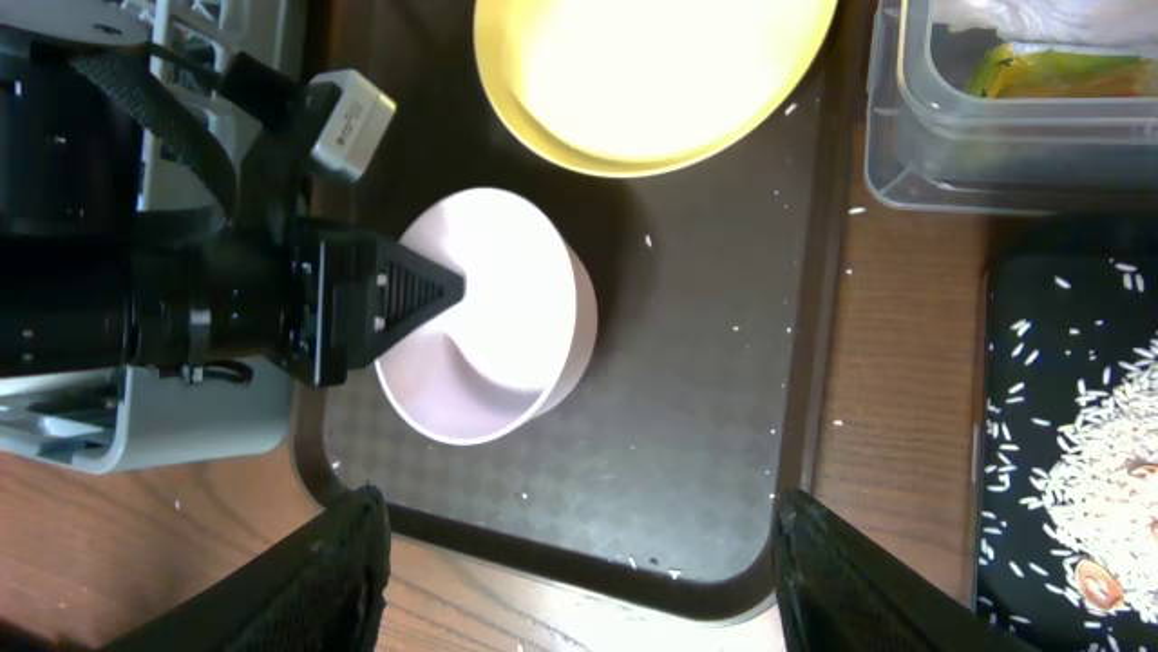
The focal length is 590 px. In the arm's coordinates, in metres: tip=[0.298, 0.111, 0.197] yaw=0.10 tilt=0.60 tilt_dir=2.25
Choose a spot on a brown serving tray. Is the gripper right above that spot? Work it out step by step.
Brown serving tray: at (726, 451)
Where the gripper would land: (723, 422)
Offset right in the image ≈ 0.000 m
Offset up in the image ≈ -0.015 m
Image right, in the arm's axes = (cos(yaw), sin(yaw)) = (cos(0.10), sin(0.10)) = (0.995, 0.100)
Image up, in the arm's axes = (-sin(yaw), cos(yaw)) = (-0.100, 0.995)
Move = offset right * image right + offset up * image up = 0.000 * (0.995, 0.100) + (-0.015) * (-0.100, 0.995) = (0.002, -0.015) m
Goal = tip + move = (0.298, 0.111) + (0.002, -0.015) = (0.300, 0.096) m
Distance to move = sqrt(0.002^2 + (-0.015)^2) = 0.015 m
Lined up (within 0.02 m)? 0.015 < 0.02, so yes
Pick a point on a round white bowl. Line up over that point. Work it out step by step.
Round white bowl: at (498, 326)
Where the gripper would land: (723, 422)
Offset right in the image ≈ -0.121 m
Offset up in the image ≈ 0.048 m
Image right, in the arm's axes = (cos(yaw), sin(yaw)) = (cos(0.10), sin(0.10)) = (0.995, 0.100)
Image up, in the arm's axes = (-sin(yaw), cos(yaw)) = (-0.100, 0.995)
Move = offset right * image right + offset up * image up = -0.121 * (0.995, 0.100) + 0.048 * (-0.100, 0.995) = (-0.125, 0.036) m
Goal = tip + move = (0.298, 0.111) + (-0.125, 0.036) = (0.173, 0.147) m
Distance to move = sqrt((-0.125)^2 + 0.036^2) = 0.130 m
Lined up to begin with (within 0.02 m)? 0.130 >= 0.02, so no
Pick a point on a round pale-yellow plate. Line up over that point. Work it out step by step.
Round pale-yellow plate: at (632, 73)
Where the gripper would land: (723, 422)
Offset right in the image ≈ -0.043 m
Offset up in the image ≈ 0.179 m
Image right, in the arm's axes = (cos(yaw), sin(yaw)) = (cos(0.10), sin(0.10)) = (0.995, 0.100)
Image up, in the arm's axes = (-sin(yaw), cos(yaw)) = (-0.100, 0.995)
Move = offset right * image right + offset up * image up = -0.043 * (0.995, 0.100) + 0.179 * (-0.100, 0.995) = (-0.061, 0.174) m
Goal = tip + move = (0.298, 0.111) + (-0.061, 0.174) = (0.237, 0.285) m
Distance to move = sqrt((-0.061)^2 + 0.174^2) = 0.184 m
Lined up to begin with (within 0.02 m)? 0.184 >= 0.02, so no
